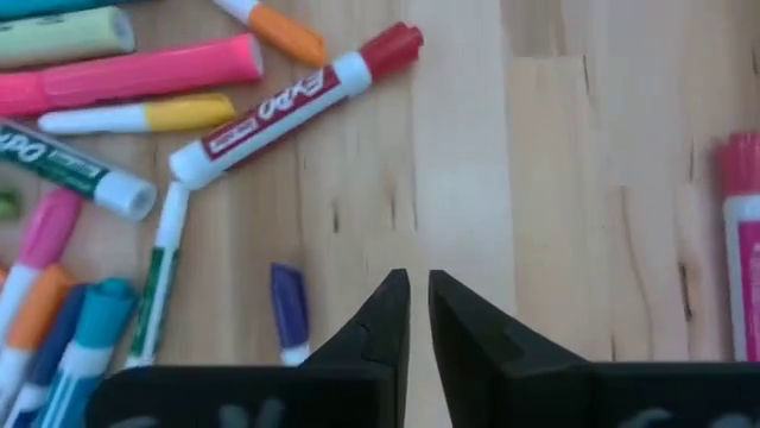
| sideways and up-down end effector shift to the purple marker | 2.0 in to the left, 1.7 in down. |
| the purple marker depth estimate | 6.6 in. |
